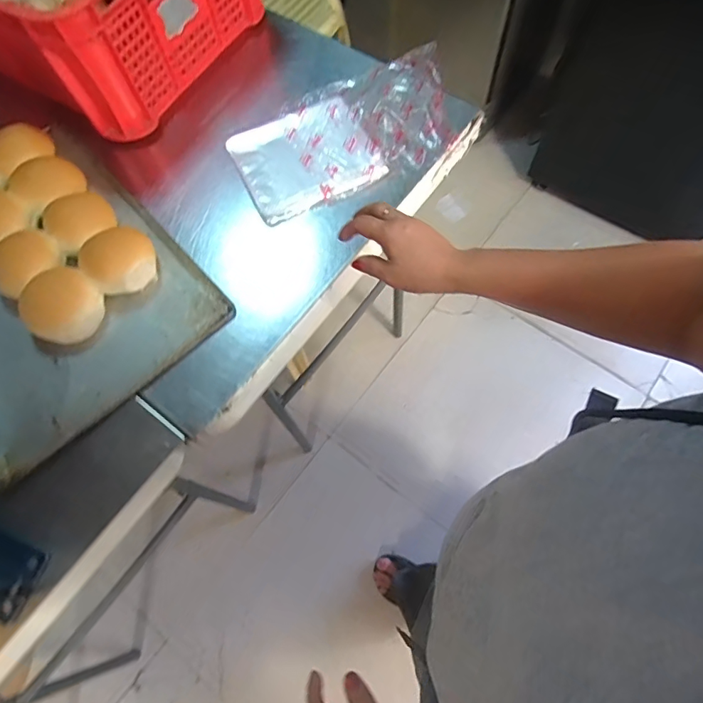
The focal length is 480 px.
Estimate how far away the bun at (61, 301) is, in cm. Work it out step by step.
Edges: (17, 305), (105, 305)
True span ≈ 10.6 cm
Span in the image = 105 − 17 = 88 px
Distance = focal length × true span / span in the image = 480 × 10.6 / 88 = 57.8 cm
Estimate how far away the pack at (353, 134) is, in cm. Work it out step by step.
Edges: (243, 182), (444, 97)
True span ≈ 30.6 cm
Span in the image = √((444 − 243)² + (182 − 97)²) = 218 px
Distance = focal length × true span / span in the image = 480 × 30.6 / 218 = 67.4 cm
